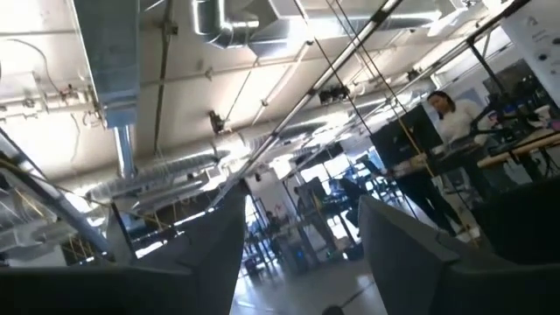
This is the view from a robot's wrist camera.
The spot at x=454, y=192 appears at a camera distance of 2769 mm.
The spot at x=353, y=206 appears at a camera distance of 4757 mm.
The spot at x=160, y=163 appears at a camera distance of 4183 mm.
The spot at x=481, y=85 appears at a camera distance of 4134 mm.
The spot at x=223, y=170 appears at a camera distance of 5277 mm.
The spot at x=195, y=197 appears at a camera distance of 5092 mm.
